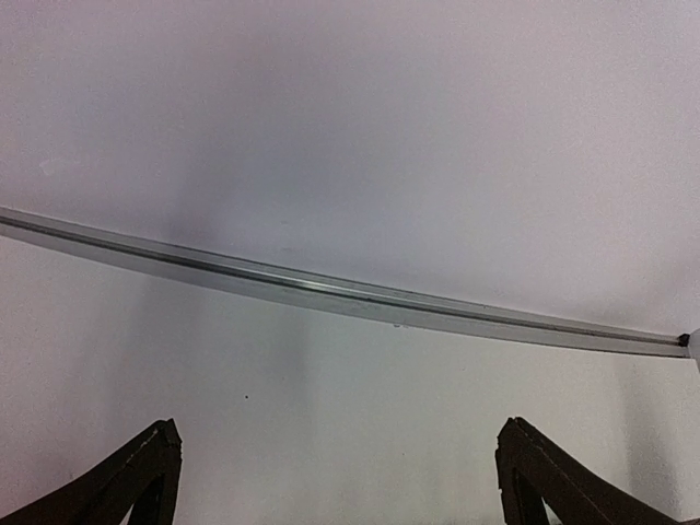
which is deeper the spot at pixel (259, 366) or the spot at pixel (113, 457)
The spot at pixel (259, 366).
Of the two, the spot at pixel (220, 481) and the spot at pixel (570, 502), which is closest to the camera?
The spot at pixel (570, 502).
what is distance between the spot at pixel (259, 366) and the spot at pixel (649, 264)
42.5 centimeters.
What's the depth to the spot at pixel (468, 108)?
21.0 centimeters.
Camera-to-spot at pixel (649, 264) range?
32.5 centimeters.
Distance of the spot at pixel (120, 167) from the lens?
25.4 centimeters.
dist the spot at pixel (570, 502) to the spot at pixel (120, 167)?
32.0 centimeters.
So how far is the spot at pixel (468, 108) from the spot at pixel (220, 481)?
29.4 centimeters.
